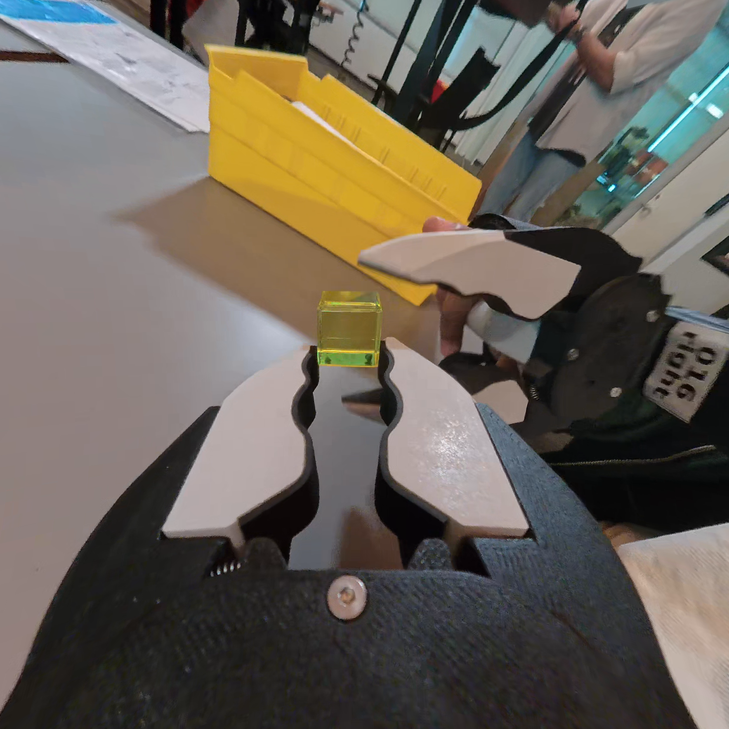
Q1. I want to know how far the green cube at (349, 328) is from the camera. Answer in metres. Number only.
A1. 0.126

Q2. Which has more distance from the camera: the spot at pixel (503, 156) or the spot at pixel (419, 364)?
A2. spot at pixel (503, 156)

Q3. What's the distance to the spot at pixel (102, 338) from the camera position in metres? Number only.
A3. 0.185

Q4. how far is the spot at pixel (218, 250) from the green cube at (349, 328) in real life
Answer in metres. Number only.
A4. 0.213

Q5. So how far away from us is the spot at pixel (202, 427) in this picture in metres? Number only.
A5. 0.084

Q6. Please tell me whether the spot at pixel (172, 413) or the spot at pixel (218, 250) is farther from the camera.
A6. spot at pixel (218, 250)

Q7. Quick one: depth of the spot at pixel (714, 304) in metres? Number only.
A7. 2.120

